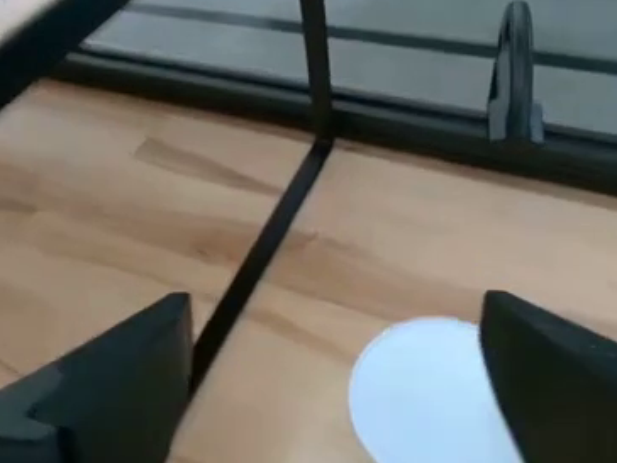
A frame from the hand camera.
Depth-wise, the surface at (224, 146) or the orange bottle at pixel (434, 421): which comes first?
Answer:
the orange bottle at pixel (434, 421)
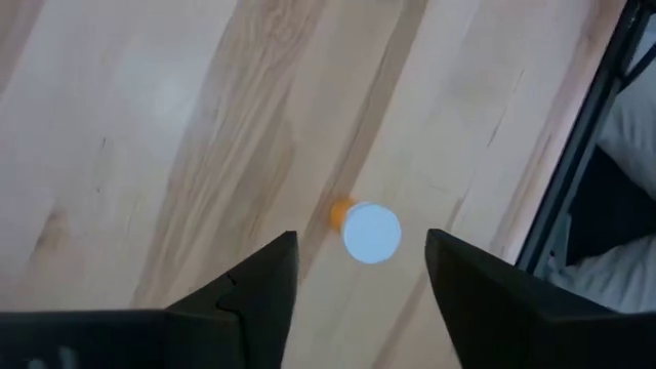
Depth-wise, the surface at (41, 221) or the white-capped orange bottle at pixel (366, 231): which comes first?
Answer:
the white-capped orange bottle at pixel (366, 231)
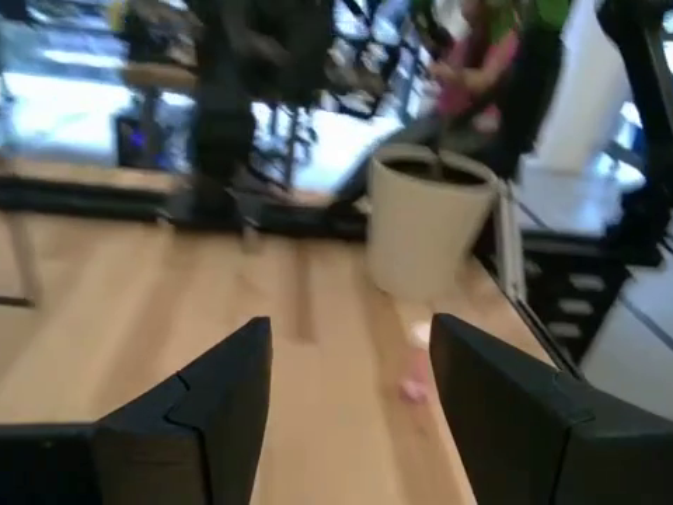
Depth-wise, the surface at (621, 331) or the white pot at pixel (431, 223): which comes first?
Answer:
the white pot at pixel (431, 223)
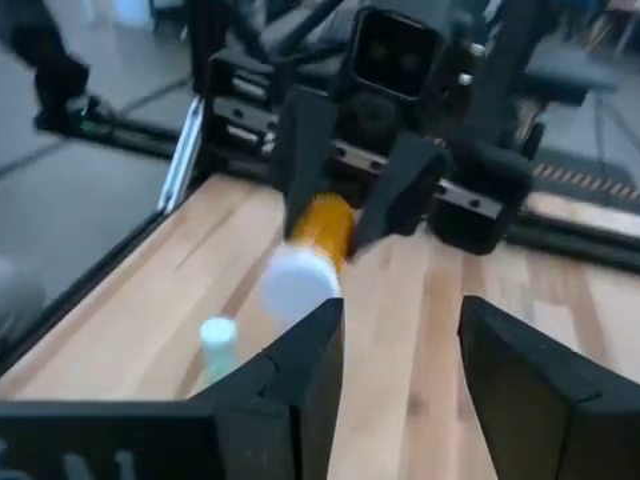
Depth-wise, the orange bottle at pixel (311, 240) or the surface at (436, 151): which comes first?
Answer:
the orange bottle at pixel (311, 240)
